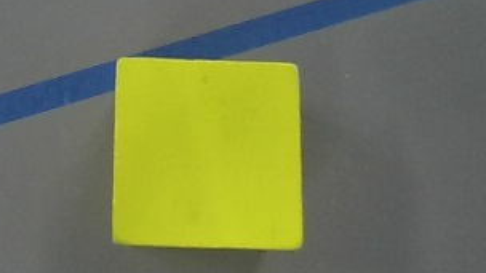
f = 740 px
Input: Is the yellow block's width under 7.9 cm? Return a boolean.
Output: true
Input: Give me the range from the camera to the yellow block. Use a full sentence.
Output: Relative to the camera, the yellow block sits at a depth of 19.5 cm.
